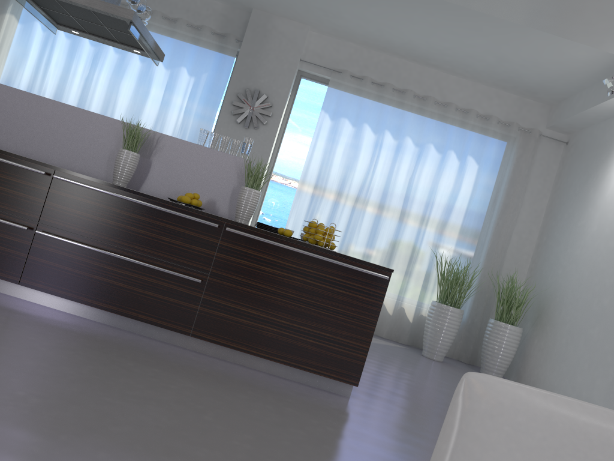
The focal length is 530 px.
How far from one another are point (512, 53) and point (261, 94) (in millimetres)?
2955

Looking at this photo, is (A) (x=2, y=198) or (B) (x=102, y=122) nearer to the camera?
(A) (x=2, y=198)

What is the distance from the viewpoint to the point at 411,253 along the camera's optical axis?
673 cm

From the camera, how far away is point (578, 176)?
6301 mm

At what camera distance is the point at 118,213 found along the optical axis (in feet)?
10.8

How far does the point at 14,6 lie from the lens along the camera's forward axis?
22.1 ft

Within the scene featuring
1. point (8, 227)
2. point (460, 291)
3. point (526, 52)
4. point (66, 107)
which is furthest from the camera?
point (460, 291)

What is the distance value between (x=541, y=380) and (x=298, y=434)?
425 centimetres

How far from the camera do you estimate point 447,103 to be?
6810mm

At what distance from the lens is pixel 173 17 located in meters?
6.83

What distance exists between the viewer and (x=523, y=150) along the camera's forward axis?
22.4 feet

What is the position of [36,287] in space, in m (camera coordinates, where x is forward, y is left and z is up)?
(3.27, 1.66, -0.35)

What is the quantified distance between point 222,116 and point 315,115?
1.21 meters

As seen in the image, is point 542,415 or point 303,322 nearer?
point 542,415

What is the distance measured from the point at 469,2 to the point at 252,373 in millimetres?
3505

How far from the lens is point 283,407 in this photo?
2.76 m

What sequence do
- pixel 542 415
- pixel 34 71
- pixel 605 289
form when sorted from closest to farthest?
1. pixel 542 415
2. pixel 605 289
3. pixel 34 71

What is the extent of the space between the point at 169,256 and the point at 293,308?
83 cm

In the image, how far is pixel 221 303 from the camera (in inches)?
130

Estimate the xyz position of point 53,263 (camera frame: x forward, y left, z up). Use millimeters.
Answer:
(3275, 1560, -205)

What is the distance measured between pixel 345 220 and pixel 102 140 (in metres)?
3.56

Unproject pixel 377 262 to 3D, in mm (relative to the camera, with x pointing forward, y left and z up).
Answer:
(6738, -893, -399)

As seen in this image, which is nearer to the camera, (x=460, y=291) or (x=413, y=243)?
(x=460, y=291)
